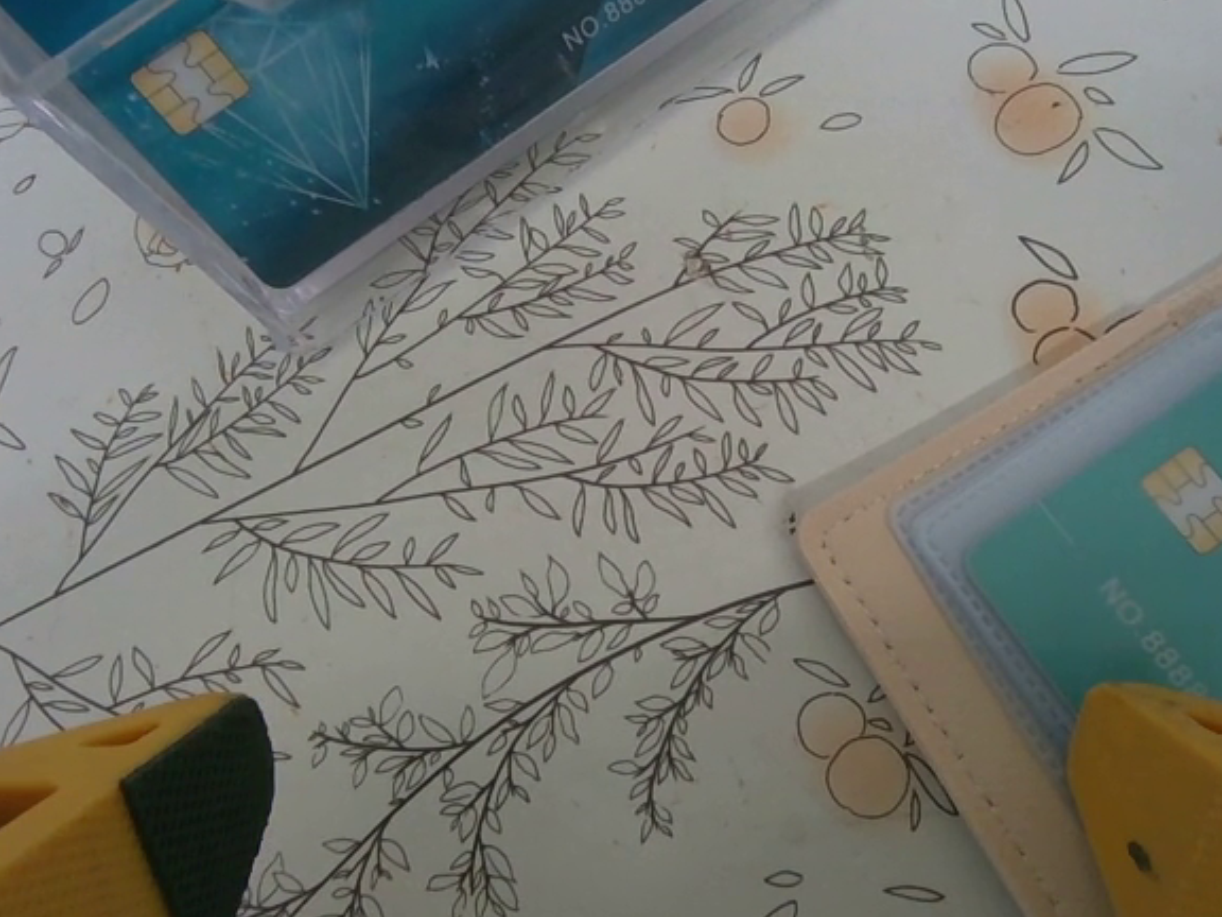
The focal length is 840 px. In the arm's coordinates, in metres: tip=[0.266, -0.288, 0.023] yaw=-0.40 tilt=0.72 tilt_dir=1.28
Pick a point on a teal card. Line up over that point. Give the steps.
Teal card: pixel (1176, 567)
Where the gripper would land: (680, 721)
Gap right in the image ≈ 0.061 m
Gap up in the image ≈ 0.018 m
Image right, in the arm's axes = (cos(yaw), sin(yaw)) = (cos(-0.40), sin(-0.40)) = (0.921, -0.389)
Image up, in the arm's axes = (-sin(yaw), cos(yaw)) = (0.389, 0.921)
Move = gap right · image right + gap up · image up = 0.061 · (0.921, -0.389) + 0.018 · (0.389, 0.921) = (0.063, -0.007) m
Target = tip + move = (0.266, -0.288) + (0.063, -0.007) = (0.329, -0.295) m
Distance to move = √(0.063² + (-0.007)²) = 0.063 m
Lined up already (within 0.02 m)? 0.063 ≥ 0.02, so no
